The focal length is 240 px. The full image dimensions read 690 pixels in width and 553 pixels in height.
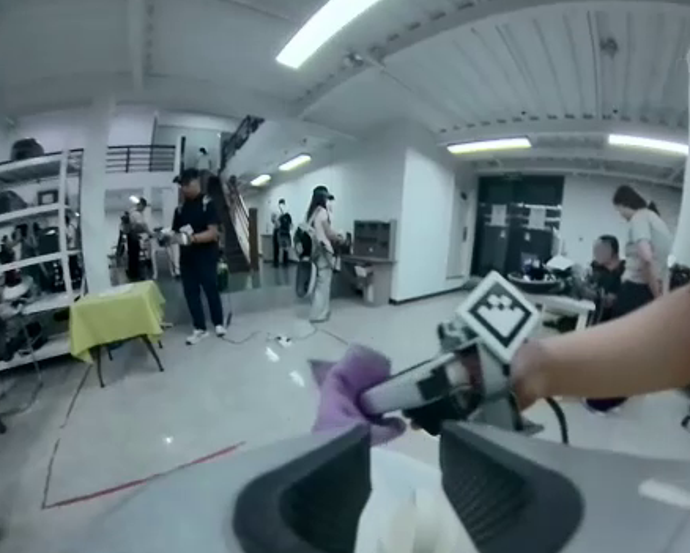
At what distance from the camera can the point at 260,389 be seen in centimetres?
159.0

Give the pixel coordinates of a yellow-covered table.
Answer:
[115,322]

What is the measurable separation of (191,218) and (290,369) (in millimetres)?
1641

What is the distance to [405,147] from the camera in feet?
10.422

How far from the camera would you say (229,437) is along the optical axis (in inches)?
45.02

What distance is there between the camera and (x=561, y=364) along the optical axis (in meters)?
0.157

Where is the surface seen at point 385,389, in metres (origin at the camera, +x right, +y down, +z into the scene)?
(0.034, 0.103, 0.199)

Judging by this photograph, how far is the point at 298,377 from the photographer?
1741 millimetres

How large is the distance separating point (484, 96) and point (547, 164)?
206.3 cm

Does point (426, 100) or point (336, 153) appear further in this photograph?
point (336, 153)

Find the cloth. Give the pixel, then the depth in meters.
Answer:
[347, 388], 0.209 meters

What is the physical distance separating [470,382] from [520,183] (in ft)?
17.491

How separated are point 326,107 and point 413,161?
1451 millimetres

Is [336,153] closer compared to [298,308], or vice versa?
[298,308]

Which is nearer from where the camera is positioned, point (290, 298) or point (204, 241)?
point (204, 241)

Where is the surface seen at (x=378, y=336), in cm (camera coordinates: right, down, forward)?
(35.2, 63.9, 246.2)

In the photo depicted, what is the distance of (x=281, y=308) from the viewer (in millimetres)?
3355

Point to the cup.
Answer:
[408,545]

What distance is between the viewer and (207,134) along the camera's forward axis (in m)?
6.274

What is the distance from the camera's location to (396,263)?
3468mm
